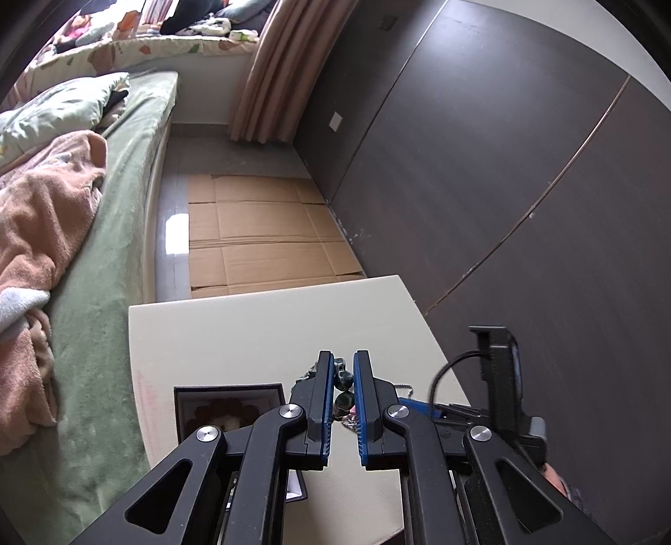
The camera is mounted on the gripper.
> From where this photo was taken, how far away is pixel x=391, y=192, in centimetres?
94.9
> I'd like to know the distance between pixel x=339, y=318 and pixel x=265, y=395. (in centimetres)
17.1
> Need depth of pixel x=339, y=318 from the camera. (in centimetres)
37.7
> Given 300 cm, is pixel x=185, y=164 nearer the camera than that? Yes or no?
Yes
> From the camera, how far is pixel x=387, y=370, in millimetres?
348
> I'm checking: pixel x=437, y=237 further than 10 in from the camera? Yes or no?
Yes
